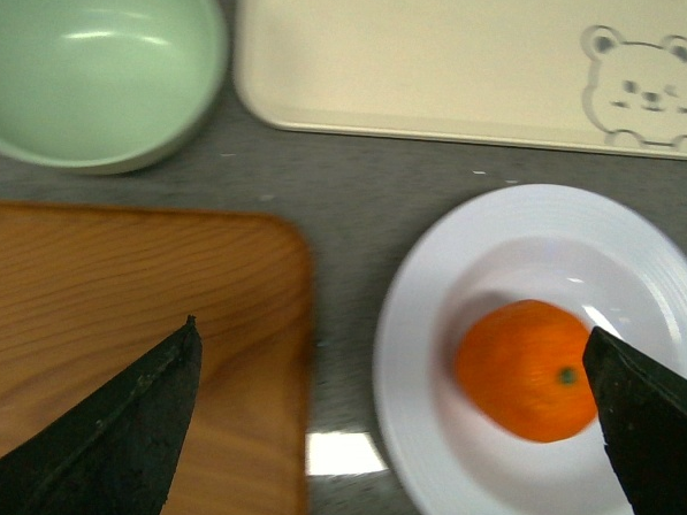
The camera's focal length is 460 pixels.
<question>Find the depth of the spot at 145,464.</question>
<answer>0.078 m</answer>
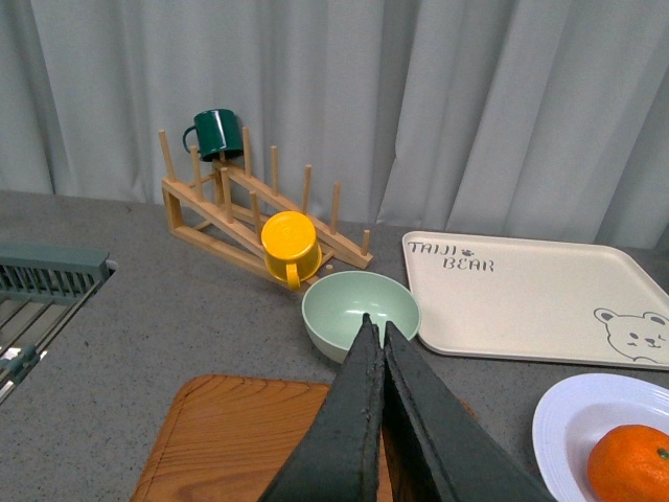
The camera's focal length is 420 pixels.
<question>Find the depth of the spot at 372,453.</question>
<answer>0.062 m</answer>
